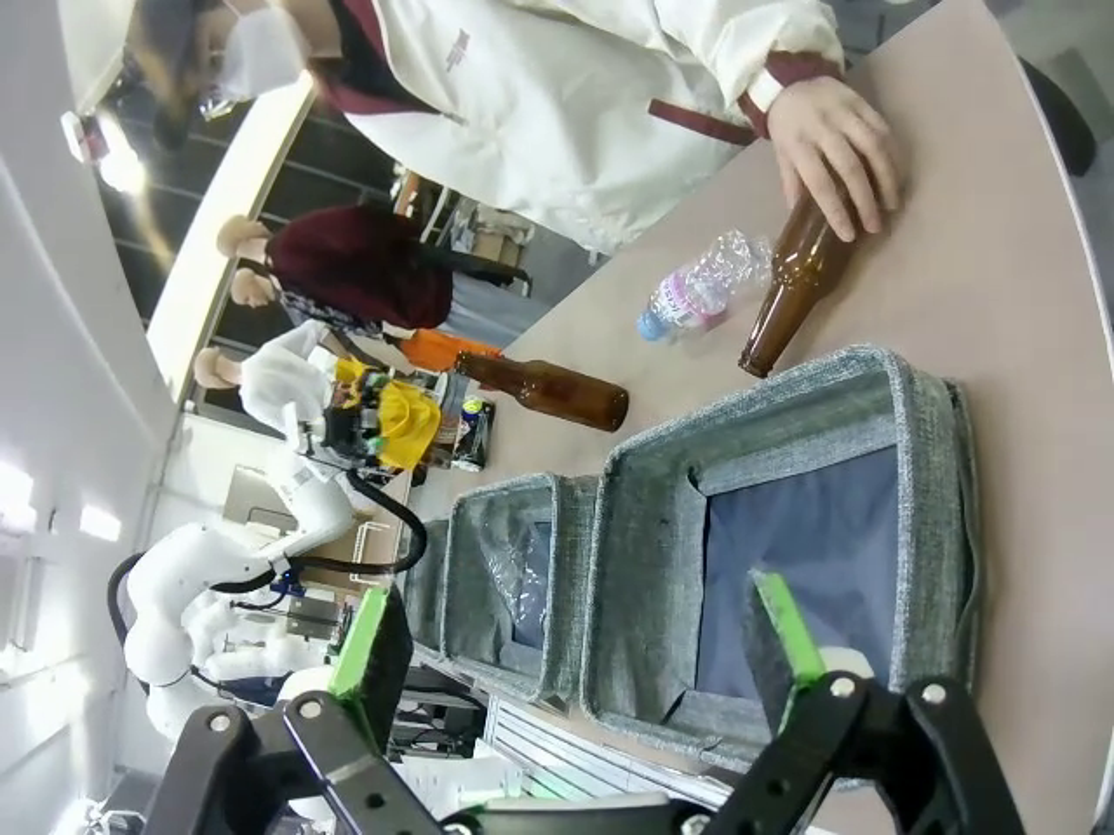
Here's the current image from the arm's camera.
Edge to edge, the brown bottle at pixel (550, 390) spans 2 inches.
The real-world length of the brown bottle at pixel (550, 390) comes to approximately 8 inches.
